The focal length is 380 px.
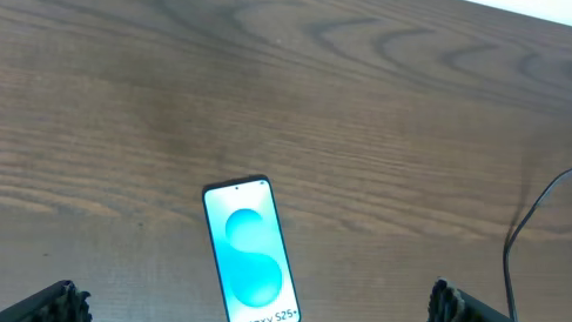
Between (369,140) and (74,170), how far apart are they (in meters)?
0.34

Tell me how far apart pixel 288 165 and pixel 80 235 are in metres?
0.23

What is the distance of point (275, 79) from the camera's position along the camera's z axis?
45.9 cm

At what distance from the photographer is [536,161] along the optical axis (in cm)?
55.7

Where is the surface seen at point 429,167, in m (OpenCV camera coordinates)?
(0.182, 0.009, 0.498)

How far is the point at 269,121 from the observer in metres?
0.44

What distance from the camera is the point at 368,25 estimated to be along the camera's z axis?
521 millimetres

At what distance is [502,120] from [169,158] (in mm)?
457

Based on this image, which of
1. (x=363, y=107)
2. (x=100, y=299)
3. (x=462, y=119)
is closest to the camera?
(x=100, y=299)

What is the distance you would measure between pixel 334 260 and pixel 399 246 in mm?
87

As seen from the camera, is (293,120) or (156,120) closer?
(156,120)

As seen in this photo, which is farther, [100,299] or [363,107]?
[363,107]

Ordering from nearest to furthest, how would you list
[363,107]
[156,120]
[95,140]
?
[95,140] → [156,120] → [363,107]

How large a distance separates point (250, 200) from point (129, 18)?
24.5cm

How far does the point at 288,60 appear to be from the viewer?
470mm

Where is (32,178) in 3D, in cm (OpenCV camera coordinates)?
(-24.6, 1.6, 35.2)

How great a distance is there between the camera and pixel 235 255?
0.39 metres

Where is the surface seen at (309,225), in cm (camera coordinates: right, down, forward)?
(2.6, 7.2, 42.9)

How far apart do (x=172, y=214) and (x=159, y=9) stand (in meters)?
0.23

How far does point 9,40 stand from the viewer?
375 mm

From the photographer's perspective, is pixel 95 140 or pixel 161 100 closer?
pixel 95 140

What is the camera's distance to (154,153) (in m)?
0.39

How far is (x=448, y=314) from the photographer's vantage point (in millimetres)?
97
